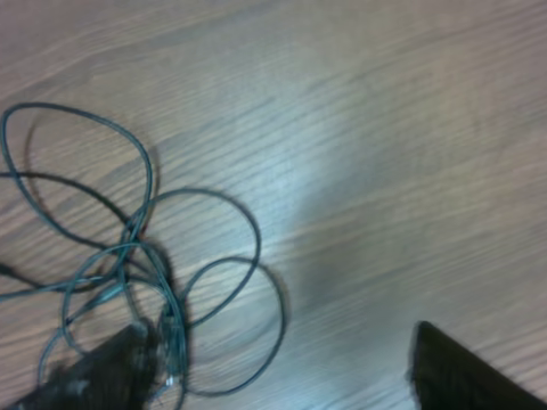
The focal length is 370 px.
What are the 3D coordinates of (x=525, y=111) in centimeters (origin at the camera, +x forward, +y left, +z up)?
(33.2, -23.7, 8.8)

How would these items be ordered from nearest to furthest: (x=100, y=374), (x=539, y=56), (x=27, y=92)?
(x=100, y=374) < (x=539, y=56) < (x=27, y=92)

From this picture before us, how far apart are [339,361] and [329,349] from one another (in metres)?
0.015

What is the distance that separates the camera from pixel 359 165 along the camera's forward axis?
0.342 metres

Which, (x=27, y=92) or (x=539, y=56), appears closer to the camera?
(x=539, y=56)

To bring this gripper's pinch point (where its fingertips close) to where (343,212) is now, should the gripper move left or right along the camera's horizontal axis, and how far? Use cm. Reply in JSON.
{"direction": "right", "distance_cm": 6.1}

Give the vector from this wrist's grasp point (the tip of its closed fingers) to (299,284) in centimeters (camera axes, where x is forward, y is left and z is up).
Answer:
(25.0, -2.0, -3.9)

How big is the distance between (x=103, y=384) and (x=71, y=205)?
1.102 ft

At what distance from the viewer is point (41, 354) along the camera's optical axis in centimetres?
36.0

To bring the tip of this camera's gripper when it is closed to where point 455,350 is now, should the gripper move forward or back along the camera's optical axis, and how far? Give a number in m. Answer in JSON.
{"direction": "back", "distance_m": 0.021}

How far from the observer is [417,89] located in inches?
13.33

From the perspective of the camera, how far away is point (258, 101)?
34.8 cm

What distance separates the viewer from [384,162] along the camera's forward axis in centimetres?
34.0

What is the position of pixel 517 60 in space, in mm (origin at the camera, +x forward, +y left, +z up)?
(333, -230, 135)

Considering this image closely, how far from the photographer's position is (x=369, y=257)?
0.341m

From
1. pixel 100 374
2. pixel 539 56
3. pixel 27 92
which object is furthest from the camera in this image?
pixel 27 92

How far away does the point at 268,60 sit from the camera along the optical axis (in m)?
0.347

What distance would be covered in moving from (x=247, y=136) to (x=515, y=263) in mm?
277

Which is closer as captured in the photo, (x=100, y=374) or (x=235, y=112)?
(x=100, y=374)

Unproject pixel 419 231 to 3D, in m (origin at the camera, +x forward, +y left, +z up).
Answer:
(0.338, -0.137, -0.025)

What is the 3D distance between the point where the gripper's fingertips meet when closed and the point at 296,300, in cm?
25.7

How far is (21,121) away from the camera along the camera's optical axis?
0.362 m

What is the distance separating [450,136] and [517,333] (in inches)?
7.67

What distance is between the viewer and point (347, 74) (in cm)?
34.3

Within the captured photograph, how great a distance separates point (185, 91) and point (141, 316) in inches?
8.50

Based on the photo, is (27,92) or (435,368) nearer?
(435,368)

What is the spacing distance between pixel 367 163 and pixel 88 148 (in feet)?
0.867
